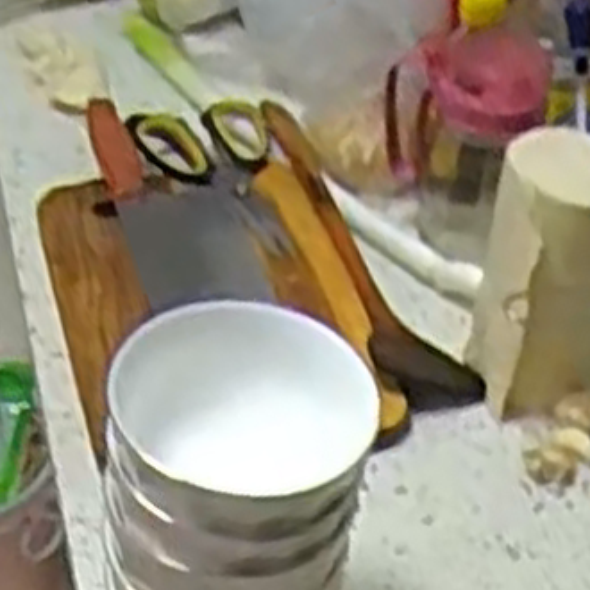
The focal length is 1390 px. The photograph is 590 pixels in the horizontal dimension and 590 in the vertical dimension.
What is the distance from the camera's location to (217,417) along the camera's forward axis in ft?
2.226

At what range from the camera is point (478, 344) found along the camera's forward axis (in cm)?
90.0

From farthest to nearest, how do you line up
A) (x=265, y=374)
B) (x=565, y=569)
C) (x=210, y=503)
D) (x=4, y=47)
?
(x=4, y=47) → (x=565, y=569) → (x=265, y=374) → (x=210, y=503)

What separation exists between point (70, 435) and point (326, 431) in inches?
11.08

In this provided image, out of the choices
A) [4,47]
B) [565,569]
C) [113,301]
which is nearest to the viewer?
[565,569]

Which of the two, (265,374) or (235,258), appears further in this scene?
(235,258)

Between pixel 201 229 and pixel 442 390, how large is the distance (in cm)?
21.7

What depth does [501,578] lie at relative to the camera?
807 millimetres

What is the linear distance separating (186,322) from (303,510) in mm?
119

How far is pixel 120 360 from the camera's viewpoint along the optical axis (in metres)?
0.642

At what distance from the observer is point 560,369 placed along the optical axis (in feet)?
2.926

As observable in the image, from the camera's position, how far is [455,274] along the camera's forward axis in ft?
3.252

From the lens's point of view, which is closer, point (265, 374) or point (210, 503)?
point (210, 503)

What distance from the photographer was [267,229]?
3.350ft

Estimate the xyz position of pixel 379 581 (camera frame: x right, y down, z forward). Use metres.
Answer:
(0.050, 0.169, 0.809)

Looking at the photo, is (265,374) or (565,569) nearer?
(265,374)

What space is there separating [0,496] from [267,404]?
0.929 m

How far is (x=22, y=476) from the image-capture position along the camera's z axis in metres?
1.526

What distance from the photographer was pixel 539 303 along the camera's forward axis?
84.6 centimetres

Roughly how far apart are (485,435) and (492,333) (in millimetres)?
68

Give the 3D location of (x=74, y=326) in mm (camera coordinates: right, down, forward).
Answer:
(-154, 22, 980)

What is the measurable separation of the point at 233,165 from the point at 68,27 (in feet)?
0.928

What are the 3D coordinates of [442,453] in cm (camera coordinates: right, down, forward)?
(9.4, 10.0, 87.7)
